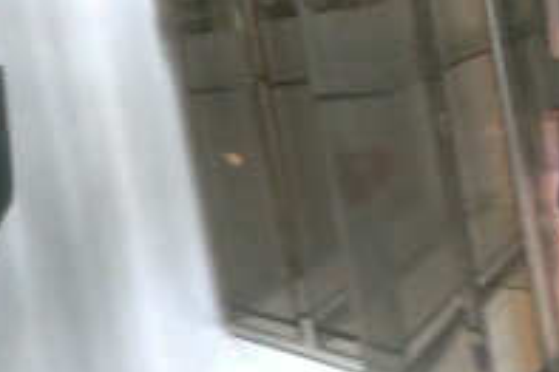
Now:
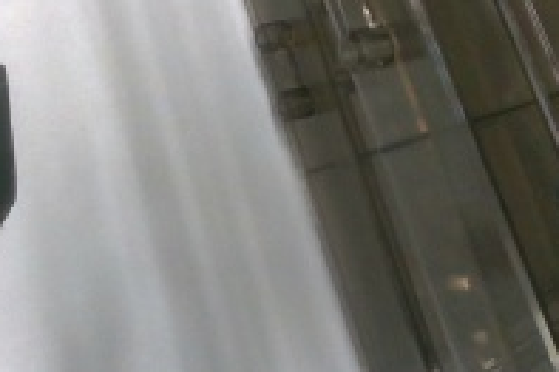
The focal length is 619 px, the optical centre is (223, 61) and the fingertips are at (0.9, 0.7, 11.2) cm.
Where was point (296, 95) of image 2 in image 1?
[195, 7]
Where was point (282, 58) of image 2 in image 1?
out of view
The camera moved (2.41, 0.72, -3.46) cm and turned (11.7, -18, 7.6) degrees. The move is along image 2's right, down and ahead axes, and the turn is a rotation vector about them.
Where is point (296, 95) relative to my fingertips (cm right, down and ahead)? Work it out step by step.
In image 1: (195, 7)
Lens distortion: small
Without the rotation = (195, 7) rotated by (-11.7, 18, -7.6) degrees = (395, 126)
Parallax in x = 395 - 296 = 99 px
Pixels from centre = 395 - 223 = 172 px
Depth = (focal length * move right - pixels from centre * move ahead) / parallax = (619 * 2.41 - 172 * (-3.46)) / 99 = (1491.79 - (-595.12)) / 99 = 2086.91 / 99 = 21.1 cm
Right of the camera = (x - centre x) * depth / focal length = (296 - 223) * 21.1 / 619 = 2.5 cm
Down from the camera = (y - centre y) * depth / focal length = (95 - 61) * 21.1 / 619 = 1.2 cm
Offset = (right, down, depth) - fingertips = (2.5, 1.2, 21.1) - (0.9, 0.7, 11.2) = (1.6, 0.5, 9.9) cm
If I closed now, would that point be between the fingertips? no
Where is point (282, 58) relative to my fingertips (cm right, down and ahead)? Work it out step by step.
In image 1: out of view, so can't triangulate
Depth ~ 22.3 cm
Right of the camera = (x - centre x) * depth / focal length = (282 - 223) * 22.3 / 619 = 2.1 cm
Down from the camera = (y - centre y) * depth / focal length = (58 - 61) * 22.3 / 619 = -0.1 cm
Offset = (right, down, depth) - fingertips = (2.1, -0.1, 22.3) - (0.9, 0.7, 11.2) = (1.2, -0.8, 11.1) cm
If I closed now, would that point be between the fingertips? no
